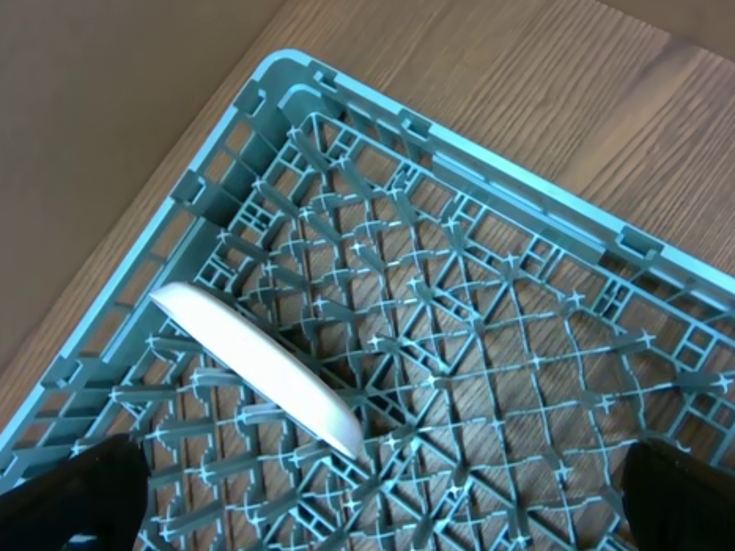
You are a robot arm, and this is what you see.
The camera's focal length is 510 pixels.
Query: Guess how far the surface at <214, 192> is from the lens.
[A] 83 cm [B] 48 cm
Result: [B]
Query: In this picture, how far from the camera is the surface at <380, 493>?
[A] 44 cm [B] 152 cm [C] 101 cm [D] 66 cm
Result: [A]
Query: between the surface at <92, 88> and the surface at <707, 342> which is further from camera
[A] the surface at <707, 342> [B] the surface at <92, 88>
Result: [B]
